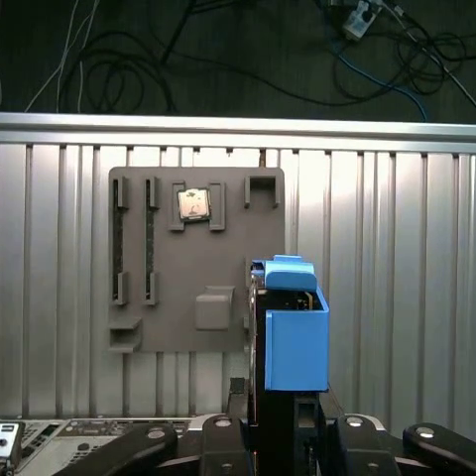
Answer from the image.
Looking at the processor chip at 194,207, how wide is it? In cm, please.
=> 3.5 centimetres
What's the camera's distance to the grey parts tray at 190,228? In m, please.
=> 0.462 metres
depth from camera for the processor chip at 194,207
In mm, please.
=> 452 millimetres
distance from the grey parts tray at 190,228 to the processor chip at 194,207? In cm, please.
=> 2.7 centimetres
